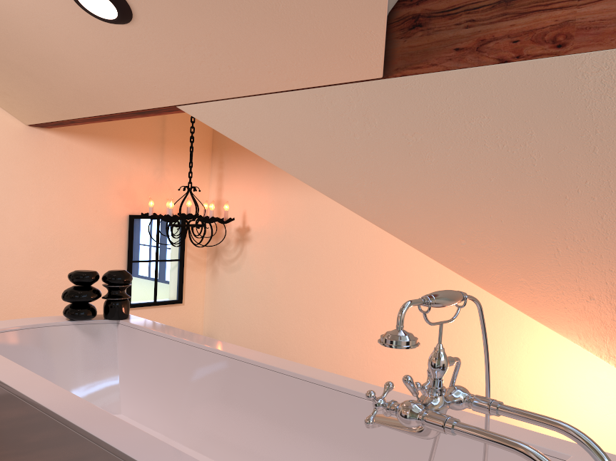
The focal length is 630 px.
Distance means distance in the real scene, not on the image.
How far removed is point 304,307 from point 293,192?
74cm

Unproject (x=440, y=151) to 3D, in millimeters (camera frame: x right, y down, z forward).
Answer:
(408, -244, 1964)

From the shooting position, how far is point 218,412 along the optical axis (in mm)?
2148

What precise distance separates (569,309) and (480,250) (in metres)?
0.34

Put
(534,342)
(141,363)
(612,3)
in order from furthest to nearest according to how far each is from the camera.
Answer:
(534,342) > (141,363) > (612,3)

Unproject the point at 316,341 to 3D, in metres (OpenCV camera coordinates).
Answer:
(0.05, 0.70, 3.94)

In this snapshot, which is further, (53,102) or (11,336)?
(53,102)

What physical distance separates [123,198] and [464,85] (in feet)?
9.64

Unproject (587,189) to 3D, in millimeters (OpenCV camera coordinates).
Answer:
(764, -111, 1735)

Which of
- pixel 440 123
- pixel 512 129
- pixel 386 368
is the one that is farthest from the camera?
pixel 386 368

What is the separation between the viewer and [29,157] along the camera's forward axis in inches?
147

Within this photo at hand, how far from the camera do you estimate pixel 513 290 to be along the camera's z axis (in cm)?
216

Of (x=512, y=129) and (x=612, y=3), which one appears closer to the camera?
(x=612, y=3)

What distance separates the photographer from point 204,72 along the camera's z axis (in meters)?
2.33

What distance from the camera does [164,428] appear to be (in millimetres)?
2328

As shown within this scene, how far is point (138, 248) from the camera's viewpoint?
14.1ft

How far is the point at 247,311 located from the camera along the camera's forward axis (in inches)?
173

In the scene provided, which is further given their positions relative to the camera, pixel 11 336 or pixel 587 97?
pixel 11 336

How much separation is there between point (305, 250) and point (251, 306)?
66 cm

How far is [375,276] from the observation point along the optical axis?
142 inches

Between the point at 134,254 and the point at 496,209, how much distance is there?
2.90m

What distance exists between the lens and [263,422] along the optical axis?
2.00 meters

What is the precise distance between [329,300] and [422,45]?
7.38ft
